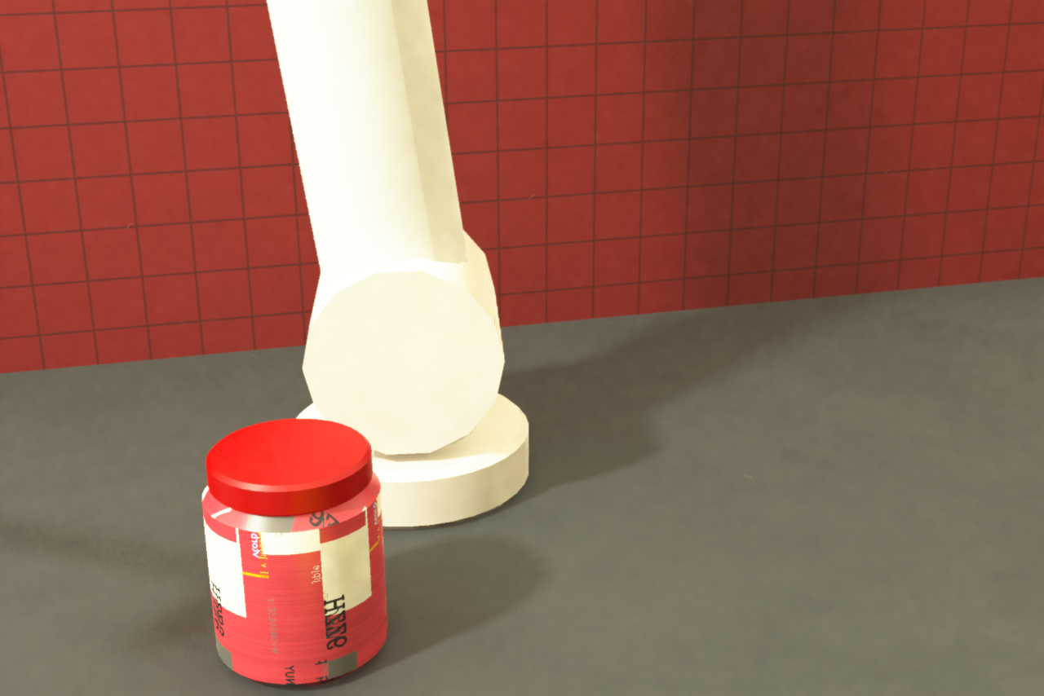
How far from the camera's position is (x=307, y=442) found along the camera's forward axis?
2.099ft

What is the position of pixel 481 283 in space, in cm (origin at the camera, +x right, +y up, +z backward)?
(-2.2, 3.6, -78.1)

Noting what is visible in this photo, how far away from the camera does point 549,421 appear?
2.971 ft

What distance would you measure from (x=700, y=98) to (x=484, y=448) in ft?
1.24

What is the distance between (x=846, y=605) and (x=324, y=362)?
29.3cm

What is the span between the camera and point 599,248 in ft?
3.49

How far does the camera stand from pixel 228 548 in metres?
0.61

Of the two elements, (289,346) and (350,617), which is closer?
(350,617)

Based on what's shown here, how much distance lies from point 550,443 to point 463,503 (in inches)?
4.55

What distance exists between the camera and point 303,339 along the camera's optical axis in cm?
103.2

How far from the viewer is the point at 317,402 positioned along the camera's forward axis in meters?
0.75

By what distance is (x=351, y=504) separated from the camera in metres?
0.62

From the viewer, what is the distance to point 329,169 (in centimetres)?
73.1

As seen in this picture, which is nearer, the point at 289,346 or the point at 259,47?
the point at 259,47

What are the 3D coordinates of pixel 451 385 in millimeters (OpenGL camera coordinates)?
(-38, -20, -754)

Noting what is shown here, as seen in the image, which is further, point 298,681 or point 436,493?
point 436,493

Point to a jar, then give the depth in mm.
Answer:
[295,552], 606 mm

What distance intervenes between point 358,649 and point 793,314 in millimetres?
553
